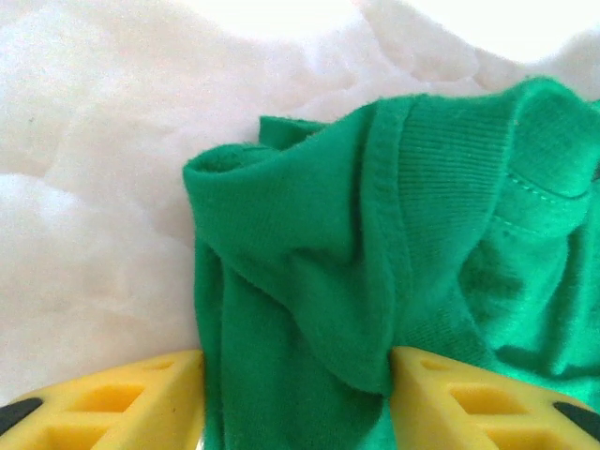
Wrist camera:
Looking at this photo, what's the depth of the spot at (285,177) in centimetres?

7.1 cm

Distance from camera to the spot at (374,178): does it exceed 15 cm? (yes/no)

no

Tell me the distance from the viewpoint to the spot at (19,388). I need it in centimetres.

7.8 cm

